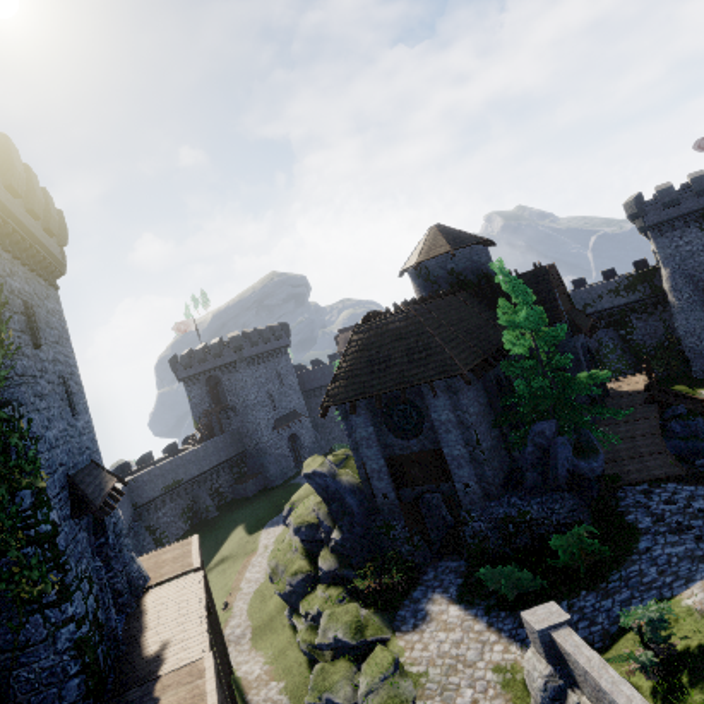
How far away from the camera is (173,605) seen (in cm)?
2052

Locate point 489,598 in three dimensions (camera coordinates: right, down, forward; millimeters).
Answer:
(4696, 8591, 21602)

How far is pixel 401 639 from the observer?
21368 mm

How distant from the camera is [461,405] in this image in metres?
23.9

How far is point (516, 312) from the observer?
25573 mm

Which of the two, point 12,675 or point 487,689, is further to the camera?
point 487,689

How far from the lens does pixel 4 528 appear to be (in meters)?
14.3

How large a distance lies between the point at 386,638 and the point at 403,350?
1096cm

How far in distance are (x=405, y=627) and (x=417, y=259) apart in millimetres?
21546

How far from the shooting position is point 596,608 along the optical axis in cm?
1832

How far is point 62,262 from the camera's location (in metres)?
23.5

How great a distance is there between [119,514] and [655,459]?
2243 cm

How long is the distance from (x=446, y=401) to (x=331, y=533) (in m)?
8.29

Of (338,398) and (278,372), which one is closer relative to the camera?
(338,398)

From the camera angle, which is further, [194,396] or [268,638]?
[194,396]

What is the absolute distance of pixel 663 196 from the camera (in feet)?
167

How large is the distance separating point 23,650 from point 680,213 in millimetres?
56081

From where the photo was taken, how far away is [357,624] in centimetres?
2226

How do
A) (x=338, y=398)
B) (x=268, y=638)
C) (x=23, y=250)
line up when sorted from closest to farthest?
(x=23, y=250) < (x=338, y=398) < (x=268, y=638)

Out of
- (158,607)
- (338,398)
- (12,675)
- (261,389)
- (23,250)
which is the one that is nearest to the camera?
(12,675)

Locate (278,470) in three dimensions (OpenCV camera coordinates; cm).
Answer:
(-844, 1271, 6217)

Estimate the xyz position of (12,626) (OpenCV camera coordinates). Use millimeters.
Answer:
(-8779, 6990, 14242)

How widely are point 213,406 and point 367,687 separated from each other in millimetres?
49315
